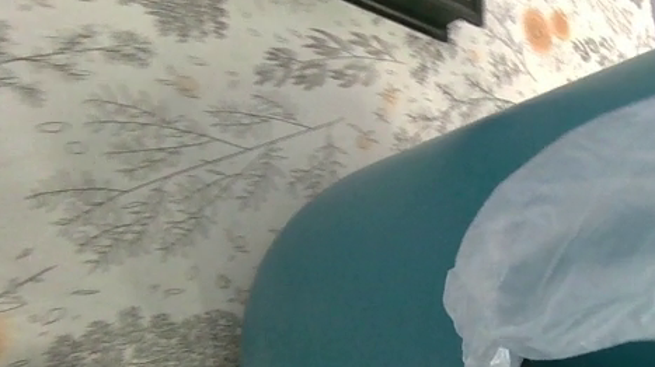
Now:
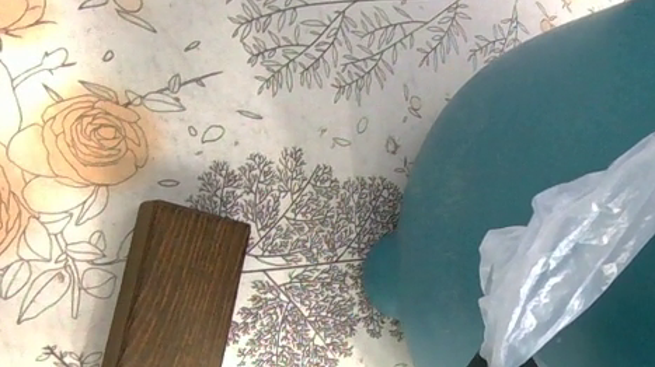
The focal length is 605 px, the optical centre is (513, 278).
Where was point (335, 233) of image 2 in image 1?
[180, 364]
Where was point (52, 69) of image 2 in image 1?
out of view
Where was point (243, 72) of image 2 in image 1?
[74, 261]
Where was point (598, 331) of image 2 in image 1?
out of view
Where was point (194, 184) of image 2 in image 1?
[42, 358]
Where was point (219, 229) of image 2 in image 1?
out of view
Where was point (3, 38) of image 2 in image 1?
out of view
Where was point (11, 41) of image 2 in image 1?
out of view
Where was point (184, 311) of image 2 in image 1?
out of view
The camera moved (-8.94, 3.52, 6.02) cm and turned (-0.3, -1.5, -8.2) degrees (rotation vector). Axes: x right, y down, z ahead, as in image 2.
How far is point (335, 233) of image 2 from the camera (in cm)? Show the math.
Same point in image 1: (180, 364)
Lens distortion: small
With the camera's turn undone = (180, 364) rotated by (0.3, 1.5, 8.2) degrees = (192, 313)
Disparity in x = 192 - 335 = -143 px
Pixels from centre = 192 - 513 = -321 px
Depth = (focal length · move right - pixels from centre · move ahead) / disparity = (605 · (-8.94) - (-321) · 6.02) / (-143) = (-5408.7 - (-1932.42)) / (-143) = -3476.28 / (-143) = 24.3 cm
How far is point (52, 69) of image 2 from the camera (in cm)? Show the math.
Same point in image 1: out of view, so can't triangulate
Depth by eye ≈ 16.6 cm
